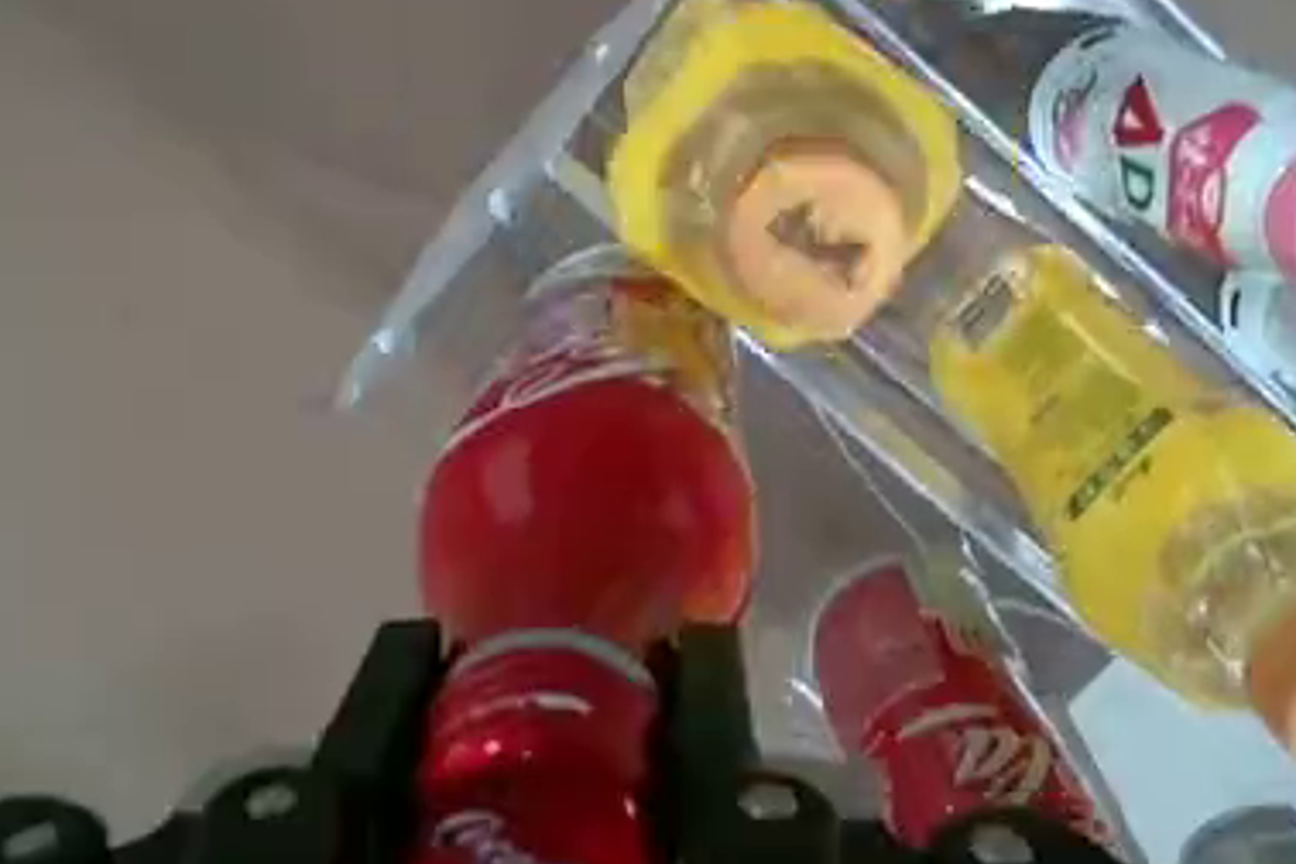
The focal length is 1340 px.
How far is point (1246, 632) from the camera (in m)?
0.255
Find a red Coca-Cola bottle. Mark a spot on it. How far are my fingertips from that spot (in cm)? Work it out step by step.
Where the fingertips would meet: pixel (563, 694), depth ≈ 15.6 cm
Red Coca-Cola bottle: pixel (584, 509), depth ≈ 17.2 cm
Forward = object depth - fingertip depth = 17.2 - 15.6 = 1.6 cm
Right of the fingertips ≈ 0.2 cm
Down from the fingertips ≈ -1.9 cm
Total distance = √(forward² + right² + down²) = √(1.6² + 0.2² + (-1.9)²) = 2.5 cm
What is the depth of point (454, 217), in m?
0.524
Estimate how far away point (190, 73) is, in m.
0.513
